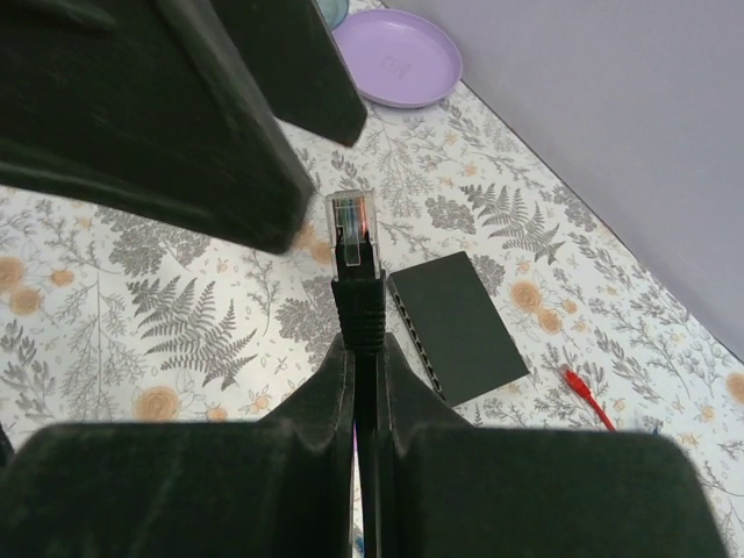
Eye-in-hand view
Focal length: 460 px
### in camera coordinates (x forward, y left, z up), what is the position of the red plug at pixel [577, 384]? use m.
(0.510, -0.230, -0.112)

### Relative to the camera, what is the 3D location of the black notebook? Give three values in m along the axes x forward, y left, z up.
(0.489, -0.103, -0.075)

